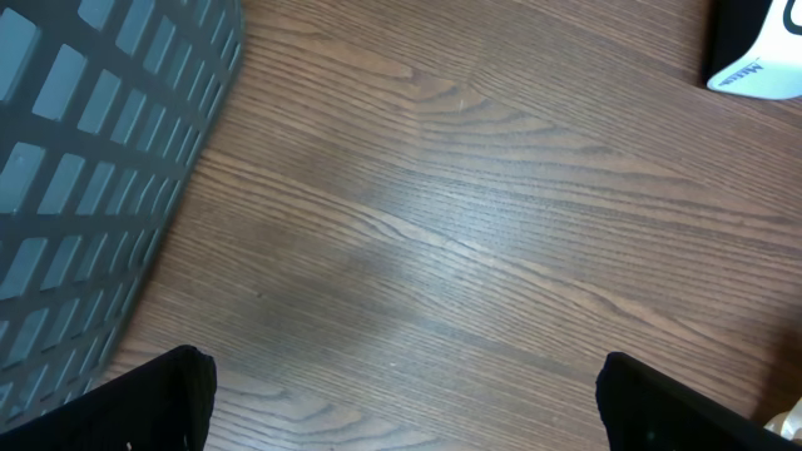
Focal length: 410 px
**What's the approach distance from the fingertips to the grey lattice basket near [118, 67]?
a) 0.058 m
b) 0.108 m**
b

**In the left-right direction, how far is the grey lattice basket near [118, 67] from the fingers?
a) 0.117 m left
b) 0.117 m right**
a

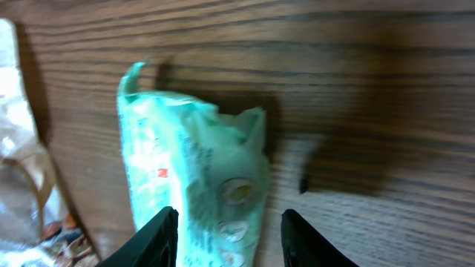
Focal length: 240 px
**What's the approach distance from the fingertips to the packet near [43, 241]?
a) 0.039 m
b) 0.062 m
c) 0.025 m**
b

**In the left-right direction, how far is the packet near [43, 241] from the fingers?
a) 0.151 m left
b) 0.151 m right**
a

